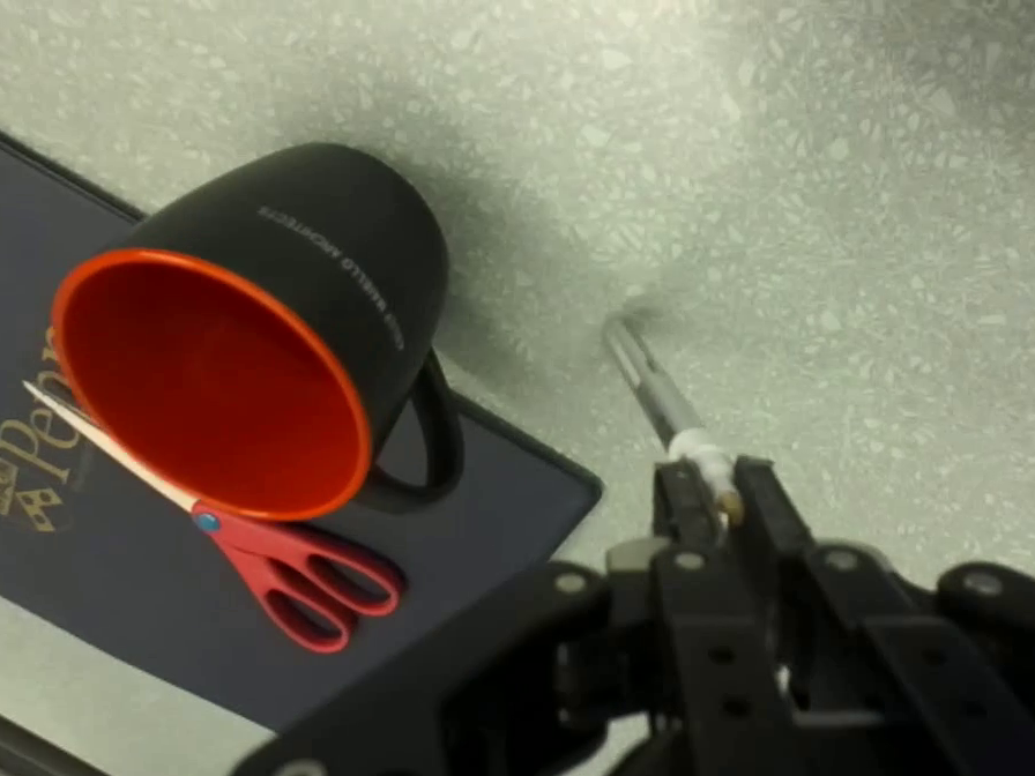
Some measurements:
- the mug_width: 3.9in
